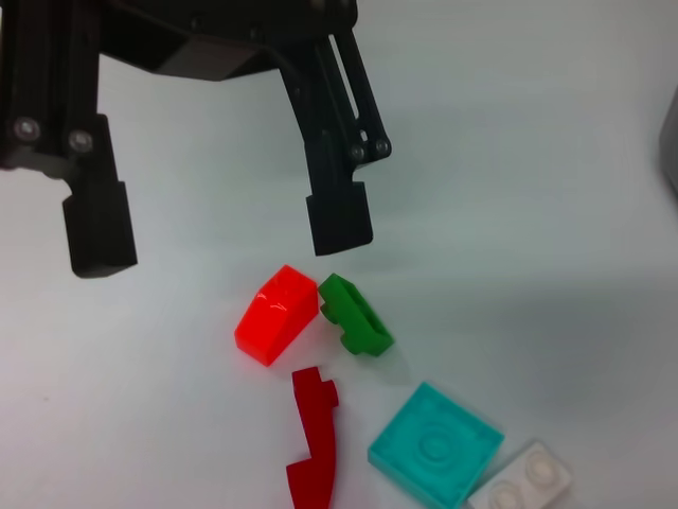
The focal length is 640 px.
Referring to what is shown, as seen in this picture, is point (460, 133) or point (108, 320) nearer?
point (108, 320)

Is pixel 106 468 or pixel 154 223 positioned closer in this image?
pixel 106 468

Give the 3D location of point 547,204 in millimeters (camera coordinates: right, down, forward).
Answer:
(89, -24, 285)

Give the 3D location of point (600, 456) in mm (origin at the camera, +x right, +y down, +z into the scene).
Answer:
(83, 64, 210)

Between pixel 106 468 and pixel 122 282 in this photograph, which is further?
pixel 122 282

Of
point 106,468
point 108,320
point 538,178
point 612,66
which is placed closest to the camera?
point 106,468

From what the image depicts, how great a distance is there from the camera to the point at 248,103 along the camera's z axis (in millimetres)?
336

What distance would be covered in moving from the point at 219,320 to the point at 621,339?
151mm

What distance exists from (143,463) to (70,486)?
23 mm

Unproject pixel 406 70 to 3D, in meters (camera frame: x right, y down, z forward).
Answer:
(0.034, -0.103, 0.354)

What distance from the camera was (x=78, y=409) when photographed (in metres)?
0.224

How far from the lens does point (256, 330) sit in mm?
229

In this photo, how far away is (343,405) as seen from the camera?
0.223 meters

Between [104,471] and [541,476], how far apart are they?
0.456 ft

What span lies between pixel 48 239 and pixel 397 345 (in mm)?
156

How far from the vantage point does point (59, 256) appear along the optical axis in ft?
0.886

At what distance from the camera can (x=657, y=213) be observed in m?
0.280

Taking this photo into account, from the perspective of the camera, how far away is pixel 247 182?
0.977 feet

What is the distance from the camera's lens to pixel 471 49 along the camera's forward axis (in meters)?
0.366

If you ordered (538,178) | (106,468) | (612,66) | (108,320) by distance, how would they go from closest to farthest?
(106,468) < (108,320) < (538,178) < (612,66)

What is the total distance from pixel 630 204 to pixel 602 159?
1.18 inches

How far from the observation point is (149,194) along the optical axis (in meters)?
0.293

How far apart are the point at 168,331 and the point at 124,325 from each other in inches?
0.70
